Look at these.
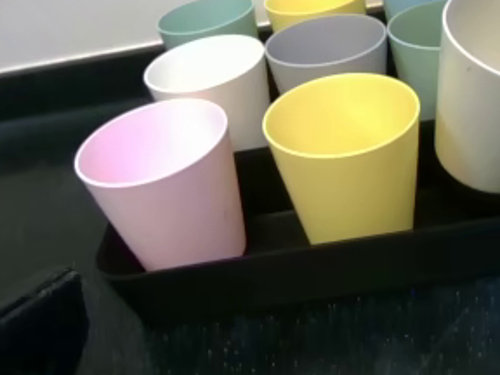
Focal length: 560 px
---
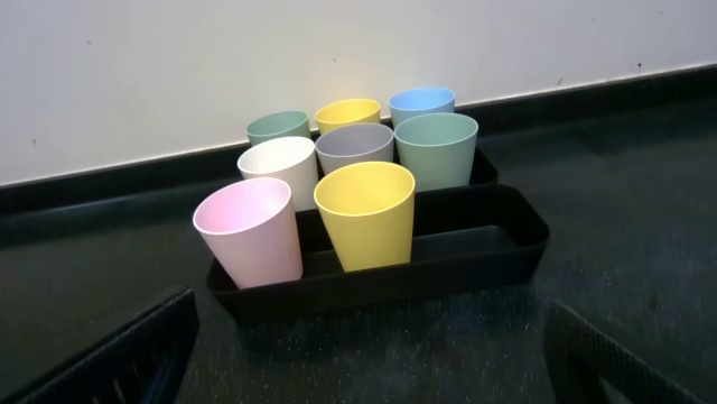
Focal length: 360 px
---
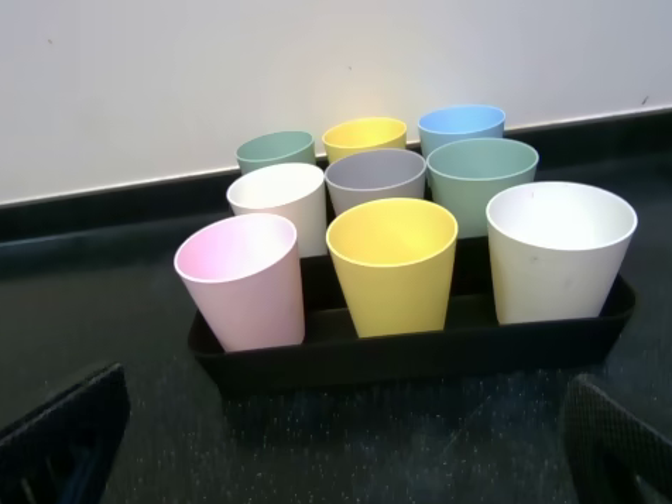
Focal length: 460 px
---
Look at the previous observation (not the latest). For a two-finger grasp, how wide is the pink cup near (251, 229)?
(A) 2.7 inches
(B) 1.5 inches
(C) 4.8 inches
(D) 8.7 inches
(A)
